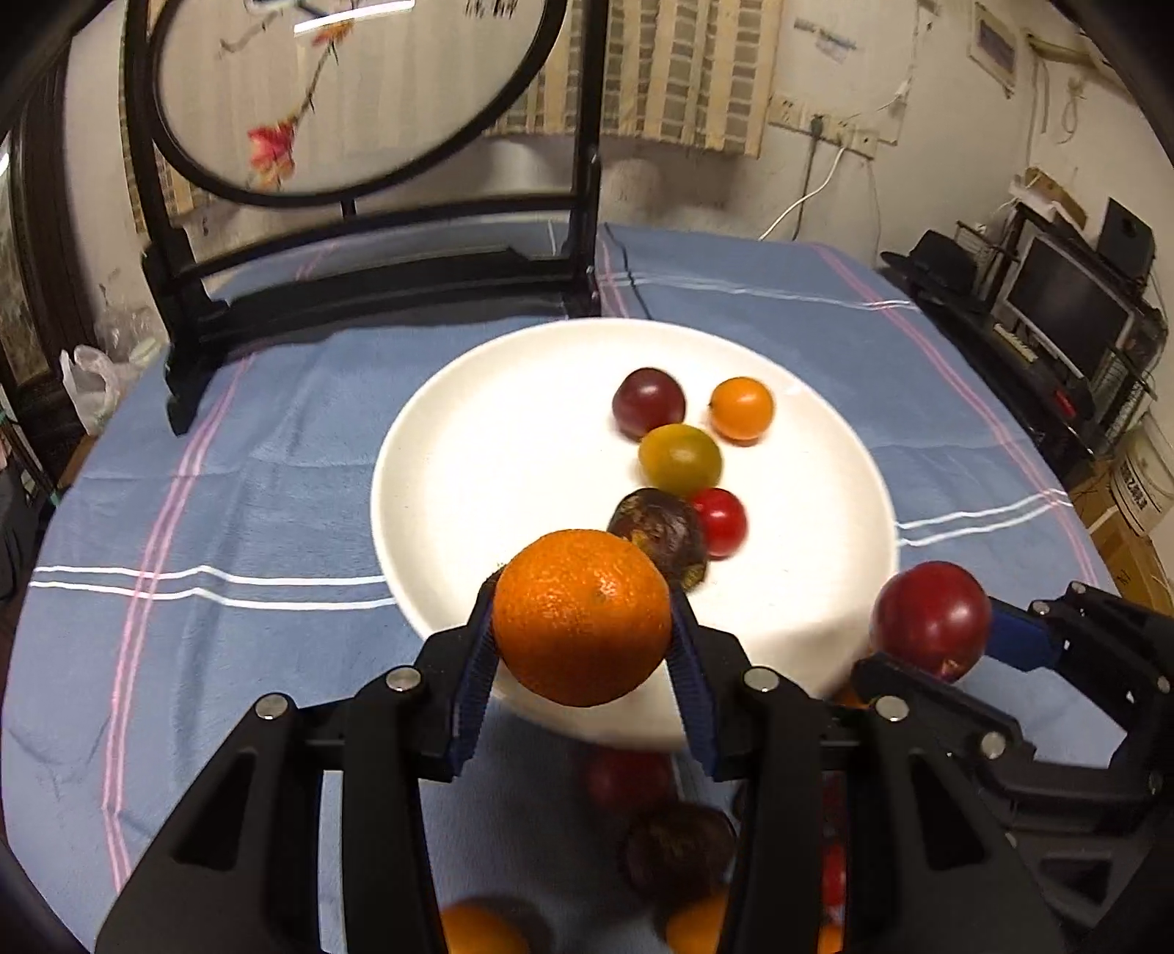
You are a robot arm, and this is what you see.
Operator: Give your best guess for how wide the large orange mandarin seen at (580, 604) is.
(a) 2.3 in
(b) 1.6 in
Robot: b
Operator: Checking: how far is the blue cloth seen at (266, 594) from my camera right now?
(a) 6.9 in
(b) 3.7 in
Robot: a
Operator: What is the distance between the camera and the small orange fruit seen at (739, 405)?
(a) 38.4 in
(b) 4.6 in
(c) 9.3 in
(d) 18.9 in
Robot: c
